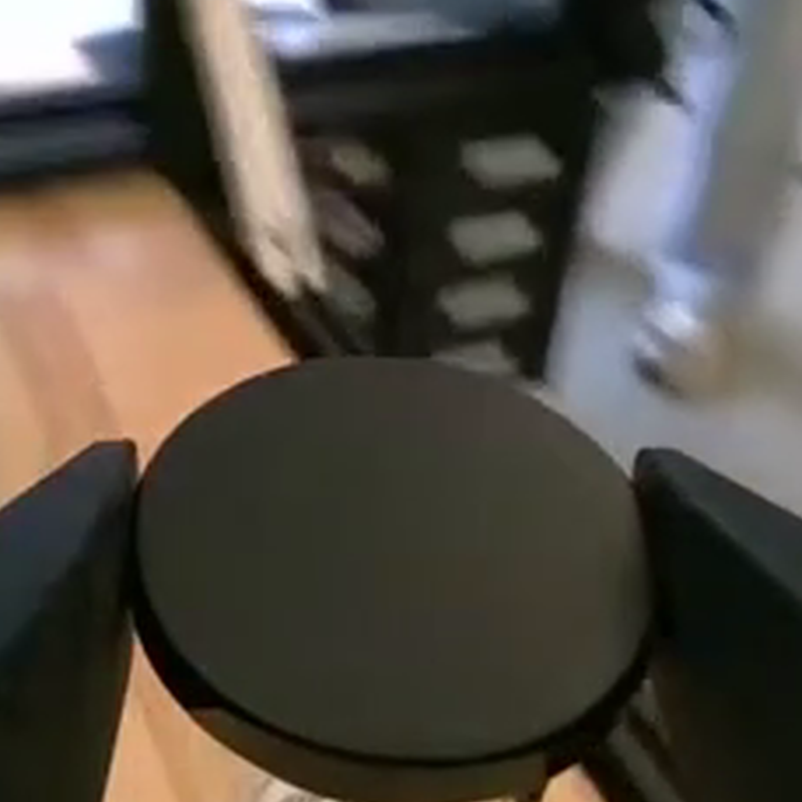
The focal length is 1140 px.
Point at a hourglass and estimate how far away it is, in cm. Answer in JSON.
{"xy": [386, 586], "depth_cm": 9.2}
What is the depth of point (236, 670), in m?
0.09
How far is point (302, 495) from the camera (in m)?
0.10
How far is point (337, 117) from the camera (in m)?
0.56
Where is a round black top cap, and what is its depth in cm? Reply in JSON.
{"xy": [194, 677], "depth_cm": 8.7}
